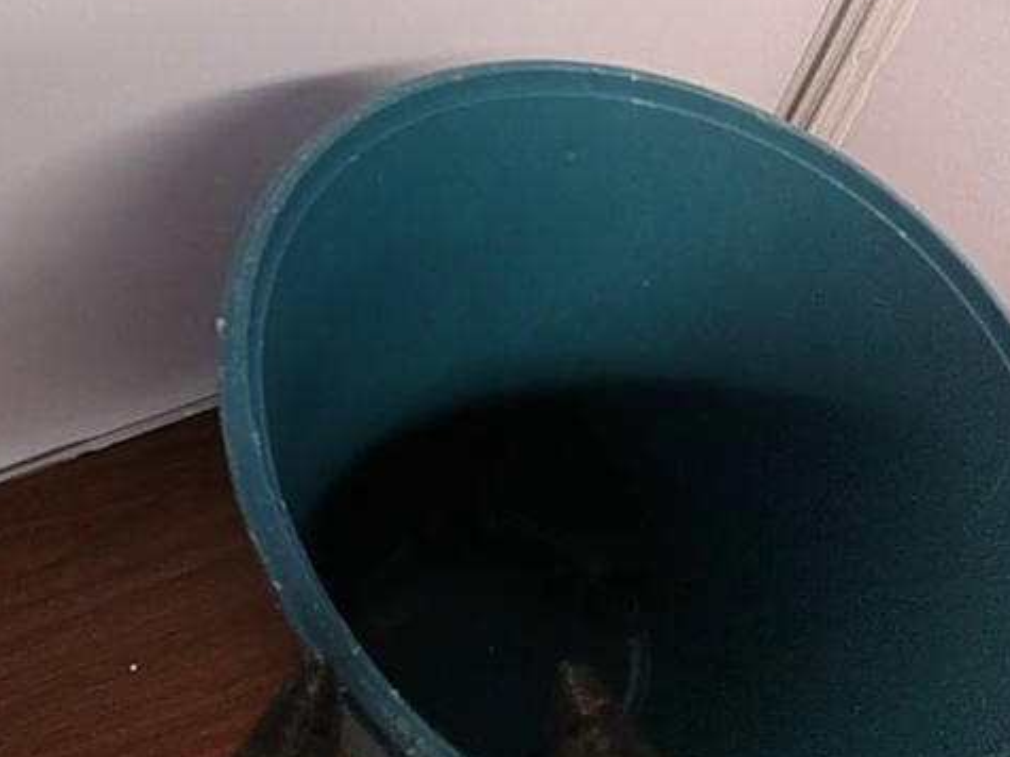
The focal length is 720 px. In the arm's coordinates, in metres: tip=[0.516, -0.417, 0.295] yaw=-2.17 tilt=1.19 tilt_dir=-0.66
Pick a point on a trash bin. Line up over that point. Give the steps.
Trash bin: at (696, 328)
Where the gripper would land: below the picture
Error right in the picture: about 0.117 m
Error up in the picture: about 0.169 m
Picture right, in the arm's axes = (cos(yaw), sin(yaw)) = (cos(-2.17), sin(-2.17)) = (-0.564, -0.826)
Picture up, in the arm's axes = (-sin(yaw), cos(yaw)) = (0.826, -0.564)
Move = error right * picture right + error up * picture up = 0.117 * (-0.564, -0.826) + 0.169 * (0.826, -0.564) = (0.074, -0.192) m
Target = tip + move = (0.516, -0.417) + (0.074, -0.192) = (0.590, -0.609) m
Distance to move = sqrt(0.074^2 + (-0.192)^2) = 0.206 m
Lined up already (within 0.02 m)? 0.206 >= 0.02, so no
